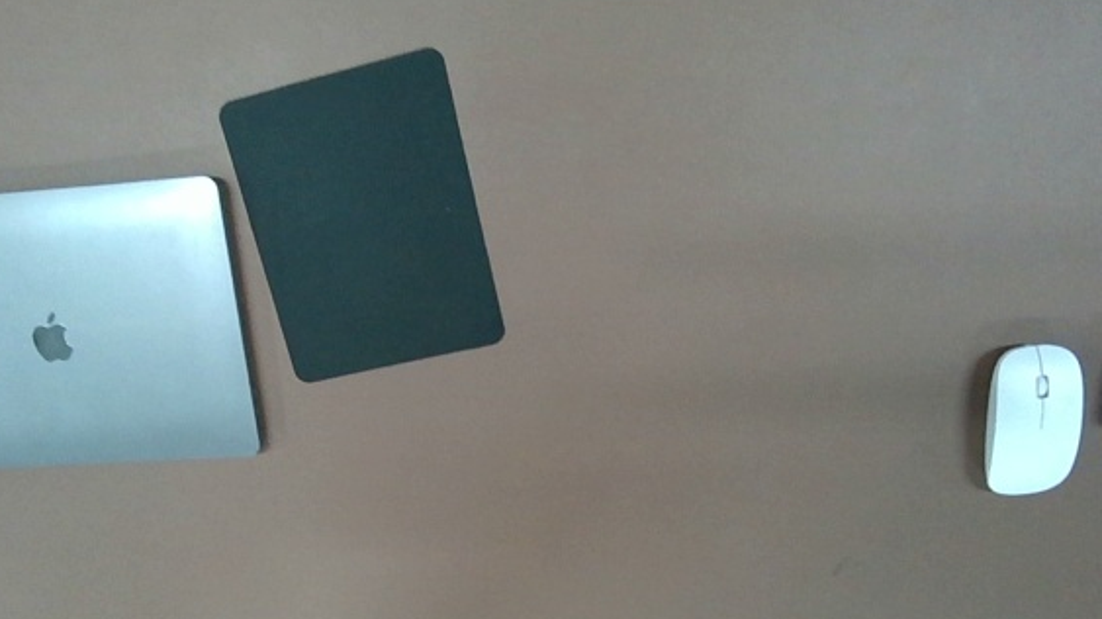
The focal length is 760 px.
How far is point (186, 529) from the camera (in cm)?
62.6
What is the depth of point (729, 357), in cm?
55.3
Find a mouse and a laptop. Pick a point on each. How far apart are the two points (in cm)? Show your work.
Mouse: pixel (1034, 426), depth ≈ 52.5 cm
Laptop: pixel (47, 328), depth ≈ 57.6 cm
Offset in the image plane ≈ 72.1 cm
Depth offset = 57.6 - 52.5 = 5.1 cm
Distance = √(offset in the image plane² + depth offset²) = √(72.1² + 5.1²) = 72.3 cm
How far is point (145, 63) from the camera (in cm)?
52.7
